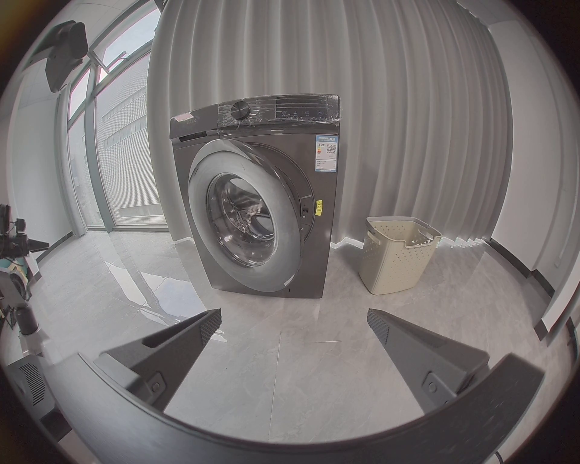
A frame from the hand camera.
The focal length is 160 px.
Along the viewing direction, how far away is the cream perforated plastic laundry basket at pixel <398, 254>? 60.4 centimetres
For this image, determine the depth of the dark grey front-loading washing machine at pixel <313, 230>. 55.9 centimetres
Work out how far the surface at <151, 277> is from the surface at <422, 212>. 207.7 centimetres
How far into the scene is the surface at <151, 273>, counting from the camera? 85.3 centimetres
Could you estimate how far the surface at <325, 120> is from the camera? 38.1 centimetres
